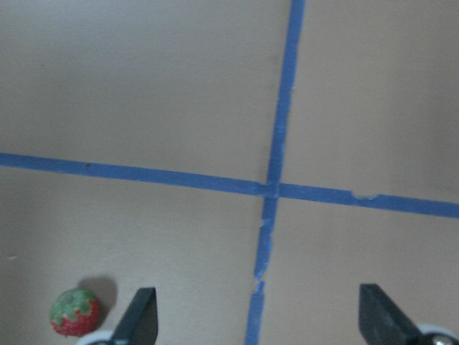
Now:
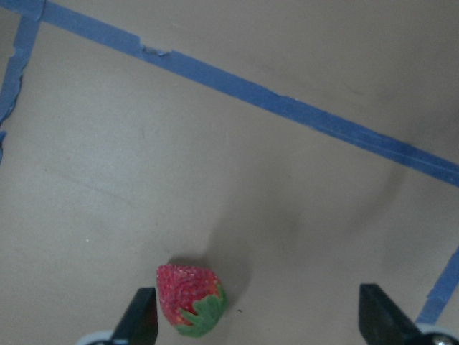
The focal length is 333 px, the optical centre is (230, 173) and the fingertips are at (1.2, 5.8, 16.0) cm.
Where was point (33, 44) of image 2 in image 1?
[275, 214]
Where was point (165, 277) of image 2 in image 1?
out of view
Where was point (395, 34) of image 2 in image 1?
out of view
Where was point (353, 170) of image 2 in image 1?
out of view
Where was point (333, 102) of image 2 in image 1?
out of view
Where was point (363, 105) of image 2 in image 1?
out of view
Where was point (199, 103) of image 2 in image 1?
[406, 226]
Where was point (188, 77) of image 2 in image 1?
[394, 210]
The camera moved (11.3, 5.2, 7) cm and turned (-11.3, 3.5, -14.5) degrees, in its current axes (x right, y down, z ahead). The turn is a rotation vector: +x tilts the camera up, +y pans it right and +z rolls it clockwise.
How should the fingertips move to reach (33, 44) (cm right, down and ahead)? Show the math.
Match in image 1: (275, 214)
Lens distortion: small
With the camera's turn undone = (275, 214) rotated by (11.3, -3.5, 14.5) degrees = (251, 156)
Disparity in x = 251 - 33 = 218 px
Pixels from centre = 251 - 230 = 21 px
Depth = (focal length * move right - pixels from centre * move ahead) / disparity = (333 * 11.3 - 21 * 7) / 218 = (3762.9 - 147) / 218 = 3615.9 / 218 = 16.6 cm
Right of the camera = (x - centre x) * depth / focal length = (33 - 230) * 16.6 / 333 = -9.8 cm
Down from the camera = (y - centre y) * depth / focal length = (44 - 173) * 16.6 / 333 = -6.4 cm
From the fingertips = (right, down, depth) - fingertips = (-9.8, -6.4, 16.6) - (1.2, 5.8, 16.0) = (-11.0, -12.2, 0.6) cm
Would the fingertips close on that exact spot? no
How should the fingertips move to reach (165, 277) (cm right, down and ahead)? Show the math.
Match in image 1: out of view, so can't triangulate
Estimated depth ~ 16.3 cm
Right of the camera = (x - centre x) * depth / focal length = (165 - 230) * 16.3 / 333 = -3.2 cm
Down from the camera = (y - centre y) * depth / focal length = (277 - 173) * 16.3 / 333 = 5.1 cm
From the fingertips = (right, down, depth) - fingertips = (-3.2, 5.1, 16.3) - (1.2, 5.8, 16.0) = (-4.4, -0.7, 0.3) cm
Would the fingertips close on that exact spot? maybe
